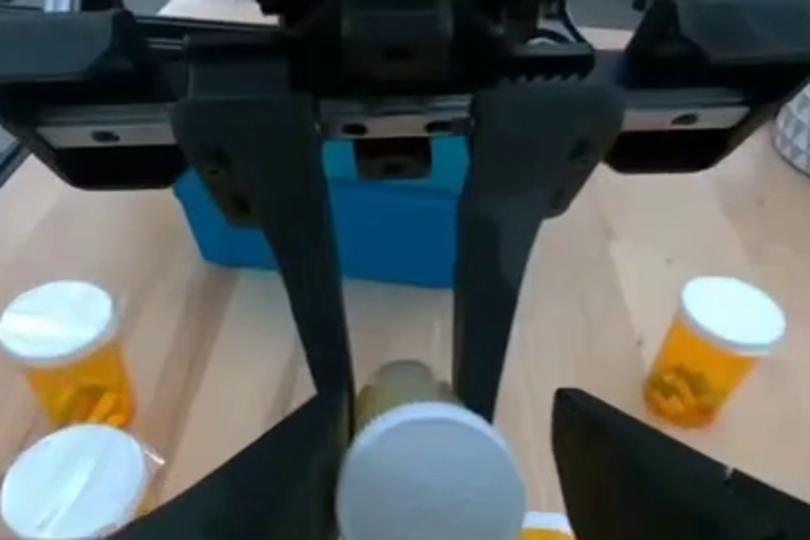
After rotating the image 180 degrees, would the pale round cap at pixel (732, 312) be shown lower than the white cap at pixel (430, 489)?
yes
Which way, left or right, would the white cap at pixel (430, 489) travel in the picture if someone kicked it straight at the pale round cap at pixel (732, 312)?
right
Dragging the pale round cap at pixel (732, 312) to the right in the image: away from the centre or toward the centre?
away from the centre
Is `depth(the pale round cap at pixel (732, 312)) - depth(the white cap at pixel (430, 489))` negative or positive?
positive
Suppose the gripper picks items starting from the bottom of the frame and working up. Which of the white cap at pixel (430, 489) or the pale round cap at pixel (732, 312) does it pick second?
the pale round cap
